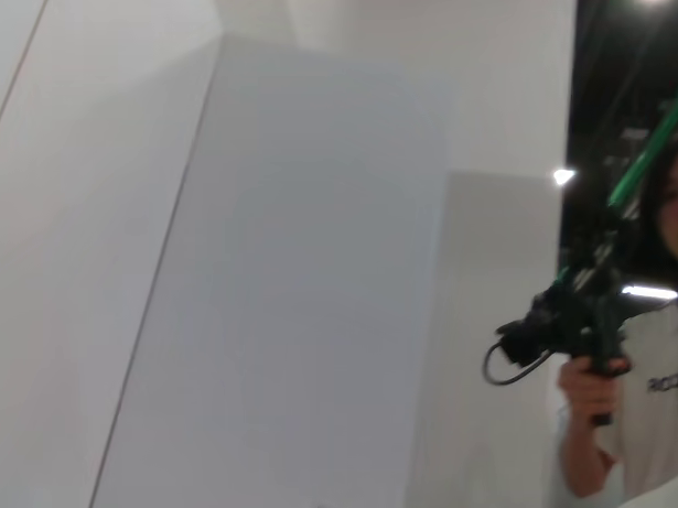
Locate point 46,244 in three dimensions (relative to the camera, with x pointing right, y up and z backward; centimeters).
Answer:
(-29.3, 1.0, -67.4)

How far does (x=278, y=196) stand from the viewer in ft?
3.227

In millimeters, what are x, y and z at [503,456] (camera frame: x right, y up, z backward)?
(420, -521, -1736)

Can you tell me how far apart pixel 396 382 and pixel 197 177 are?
0.413 metres

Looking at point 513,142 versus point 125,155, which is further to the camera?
point 513,142

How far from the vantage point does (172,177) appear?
95.0cm

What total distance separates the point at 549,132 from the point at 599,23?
2.477m

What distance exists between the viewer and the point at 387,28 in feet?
7.078

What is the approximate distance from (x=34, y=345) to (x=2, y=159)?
0.644 feet

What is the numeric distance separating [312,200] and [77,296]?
369mm

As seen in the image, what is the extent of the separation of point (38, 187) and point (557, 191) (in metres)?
1.633

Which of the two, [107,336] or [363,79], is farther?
[363,79]

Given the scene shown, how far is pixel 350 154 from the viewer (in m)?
1.010

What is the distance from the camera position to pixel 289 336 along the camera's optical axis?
914 mm

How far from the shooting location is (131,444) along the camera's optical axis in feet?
2.802

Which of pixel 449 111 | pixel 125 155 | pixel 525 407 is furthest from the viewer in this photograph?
pixel 525 407

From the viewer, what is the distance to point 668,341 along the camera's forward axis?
45.91 inches

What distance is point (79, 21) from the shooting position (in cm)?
67.7

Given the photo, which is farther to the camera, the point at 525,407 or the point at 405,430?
the point at 525,407

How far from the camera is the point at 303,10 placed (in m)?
1.590

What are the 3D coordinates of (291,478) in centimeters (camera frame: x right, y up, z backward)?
(-6.0, -28.5, -85.0)

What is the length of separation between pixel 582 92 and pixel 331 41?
3.314m

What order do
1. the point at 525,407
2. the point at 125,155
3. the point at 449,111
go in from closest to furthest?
the point at 125,155
the point at 449,111
the point at 525,407
